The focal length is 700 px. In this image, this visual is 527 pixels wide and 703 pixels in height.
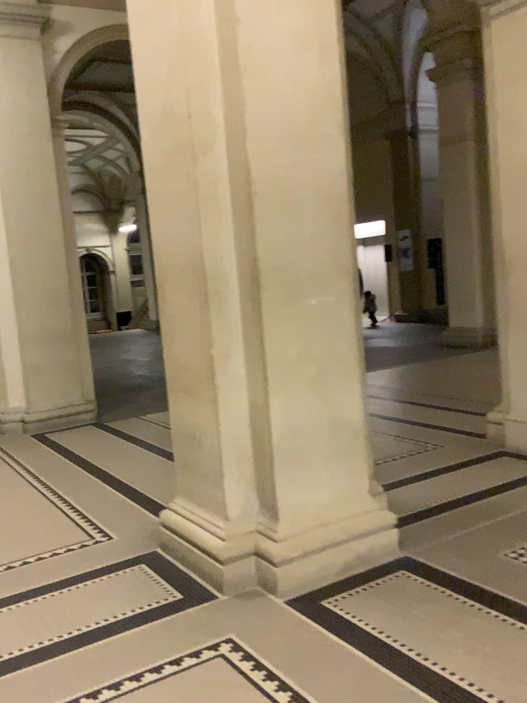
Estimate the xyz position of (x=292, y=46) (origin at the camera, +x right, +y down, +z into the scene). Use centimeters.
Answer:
(13, -134, 306)

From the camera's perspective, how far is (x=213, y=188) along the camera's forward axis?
309 centimetres

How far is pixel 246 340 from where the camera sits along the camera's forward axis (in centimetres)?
316

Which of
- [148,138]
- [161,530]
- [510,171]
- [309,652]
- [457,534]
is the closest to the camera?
[309,652]

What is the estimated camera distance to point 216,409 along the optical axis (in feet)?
10.5

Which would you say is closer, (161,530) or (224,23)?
(224,23)

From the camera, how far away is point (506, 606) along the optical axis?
281 centimetres

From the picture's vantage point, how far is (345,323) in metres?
3.30

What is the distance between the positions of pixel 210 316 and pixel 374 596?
4.60ft

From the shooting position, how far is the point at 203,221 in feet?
10.3

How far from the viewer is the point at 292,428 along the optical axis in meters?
3.17

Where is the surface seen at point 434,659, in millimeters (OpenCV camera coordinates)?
(599, 1079, 2479)

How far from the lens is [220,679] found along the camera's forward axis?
2.47m

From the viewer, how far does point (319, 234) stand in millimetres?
3195

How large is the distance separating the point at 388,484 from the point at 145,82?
8.98 ft

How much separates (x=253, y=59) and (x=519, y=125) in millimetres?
2414

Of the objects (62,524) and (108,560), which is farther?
(62,524)

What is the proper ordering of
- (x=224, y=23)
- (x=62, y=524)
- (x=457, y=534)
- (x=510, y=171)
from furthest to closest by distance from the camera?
(x=510, y=171)
(x=62, y=524)
(x=457, y=534)
(x=224, y=23)

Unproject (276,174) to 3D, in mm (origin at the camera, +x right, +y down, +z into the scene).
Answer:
(57, -777, 3059)

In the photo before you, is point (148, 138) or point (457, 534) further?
point (457, 534)

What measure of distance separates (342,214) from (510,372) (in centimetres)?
236

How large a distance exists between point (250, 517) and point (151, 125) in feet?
6.20

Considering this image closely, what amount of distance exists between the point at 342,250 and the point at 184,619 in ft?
5.84
